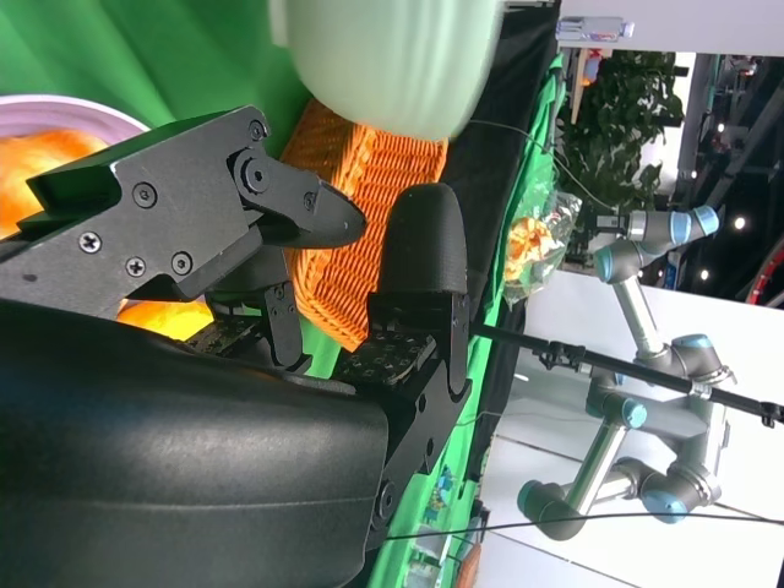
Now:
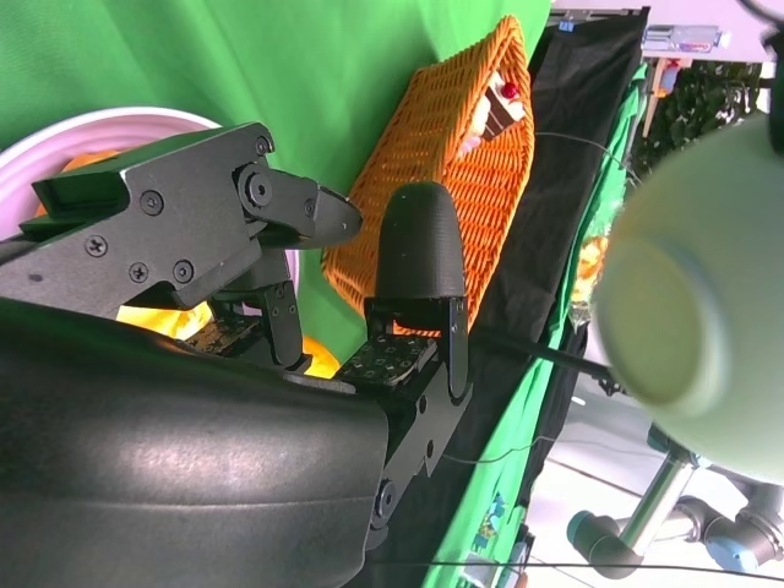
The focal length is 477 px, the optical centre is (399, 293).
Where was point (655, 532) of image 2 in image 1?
[596, 492]
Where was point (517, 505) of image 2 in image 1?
[467, 479]
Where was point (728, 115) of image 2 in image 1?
[648, 102]
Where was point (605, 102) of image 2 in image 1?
[525, 90]
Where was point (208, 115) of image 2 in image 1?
[109, 103]
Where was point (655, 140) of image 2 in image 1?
[584, 127]
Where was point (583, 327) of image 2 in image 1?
[519, 304]
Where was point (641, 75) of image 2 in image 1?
[558, 63]
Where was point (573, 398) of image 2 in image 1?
[516, 375]
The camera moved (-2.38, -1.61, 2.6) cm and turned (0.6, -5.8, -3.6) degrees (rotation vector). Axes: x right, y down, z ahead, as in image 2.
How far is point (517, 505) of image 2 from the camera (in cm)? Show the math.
In image 1: (467, 479)
Lens distortion: small
Corrected for the turn = (467, 479) rotated by (-0.6, 5.8, 3.6) degrees = (505, 494)
Shift in x = 505 - 517 = -12 px
Pixels from centre = 505 - 399 = 106 px
Depth = (focal length * move right - pixels from centre * move ahead) / shift = (477 * (-2.38) - 106 * 2.6) / (-12) = (-1135.26 - 275.6) / (-12) = -1410.86 / (-12) = 117.6 cm
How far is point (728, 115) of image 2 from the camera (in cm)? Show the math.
In image 1: (648, 102)
Lens distortion: small
Corrected for the turn = (648, 102) rotated by (-0.6, 5.8, 3.6) degrees = (724, 115)
Shift in x = 724 - 728 = -4 px, too small to triangulate
Depth ≈ 389.0 cm
